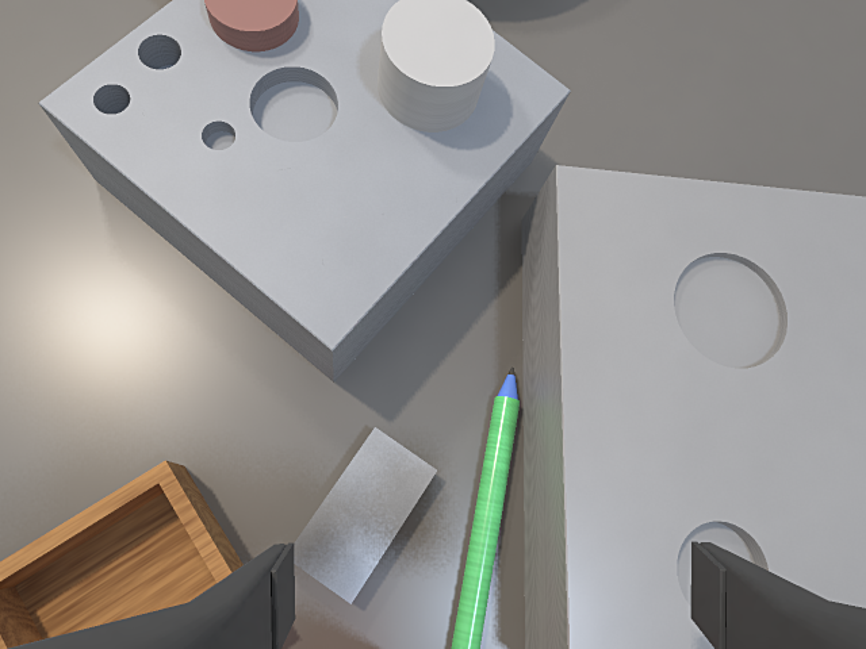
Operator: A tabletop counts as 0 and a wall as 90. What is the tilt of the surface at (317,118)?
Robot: 0°
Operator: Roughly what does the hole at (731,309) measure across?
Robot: 0.05 meters
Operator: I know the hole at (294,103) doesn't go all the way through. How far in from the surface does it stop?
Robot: 0.01 meters
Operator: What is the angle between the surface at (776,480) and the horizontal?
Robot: 0°
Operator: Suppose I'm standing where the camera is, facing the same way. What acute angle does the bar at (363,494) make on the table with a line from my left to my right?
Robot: 56°
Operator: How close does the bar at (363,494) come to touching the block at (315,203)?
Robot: 0.03 meters
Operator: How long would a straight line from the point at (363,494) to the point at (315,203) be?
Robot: 0.12 meters
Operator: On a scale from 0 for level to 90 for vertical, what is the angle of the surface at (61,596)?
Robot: 0°
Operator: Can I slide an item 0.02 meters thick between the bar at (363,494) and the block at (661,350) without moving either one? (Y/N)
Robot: Y
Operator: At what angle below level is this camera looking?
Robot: 72°
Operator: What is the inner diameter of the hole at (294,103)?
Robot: 0.03 meters
